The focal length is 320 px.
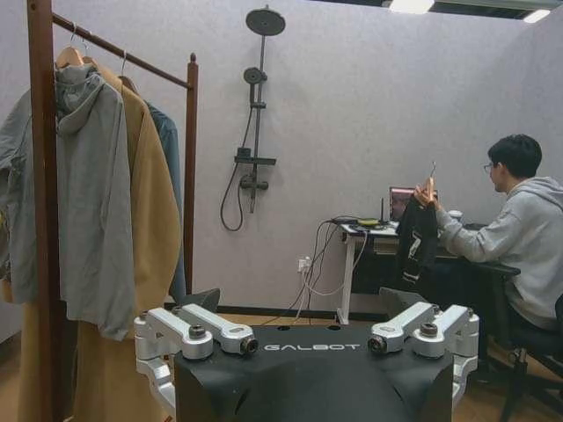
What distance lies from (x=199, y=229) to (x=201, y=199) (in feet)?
0.69

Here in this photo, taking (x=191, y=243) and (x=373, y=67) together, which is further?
(x=373, y=67)

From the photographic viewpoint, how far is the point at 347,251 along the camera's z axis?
2.32 m

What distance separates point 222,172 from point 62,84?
1.43 meters

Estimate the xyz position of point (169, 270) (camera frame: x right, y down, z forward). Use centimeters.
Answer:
(-30.7, 17.7, 91.7)

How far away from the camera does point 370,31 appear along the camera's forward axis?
7.084ft

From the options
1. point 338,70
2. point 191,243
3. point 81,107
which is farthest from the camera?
point 338,70

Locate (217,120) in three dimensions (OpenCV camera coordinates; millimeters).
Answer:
(-398, -606, 2186)

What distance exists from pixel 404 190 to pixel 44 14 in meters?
1.99

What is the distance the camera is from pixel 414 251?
4.761 ft

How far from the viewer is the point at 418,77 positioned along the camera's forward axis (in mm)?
2211

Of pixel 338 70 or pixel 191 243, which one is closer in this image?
pixel 191 243

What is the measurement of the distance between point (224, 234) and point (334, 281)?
0.88 m

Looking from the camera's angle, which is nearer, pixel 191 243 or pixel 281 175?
pixel 191 243

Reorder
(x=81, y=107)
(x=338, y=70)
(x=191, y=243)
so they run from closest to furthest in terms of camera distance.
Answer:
(x=81, y=107), (x=191, y=243), (x=338, y=70)

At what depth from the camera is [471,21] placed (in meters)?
2.16

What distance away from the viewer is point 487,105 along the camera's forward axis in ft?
7.40

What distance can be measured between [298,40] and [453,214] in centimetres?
157.8

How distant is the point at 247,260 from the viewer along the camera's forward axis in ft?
7.57

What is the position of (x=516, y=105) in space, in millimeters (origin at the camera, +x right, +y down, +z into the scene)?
(1728, -748, 2262)

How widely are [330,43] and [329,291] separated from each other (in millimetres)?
1750

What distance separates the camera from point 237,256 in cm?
230.1

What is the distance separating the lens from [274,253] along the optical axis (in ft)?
7.58
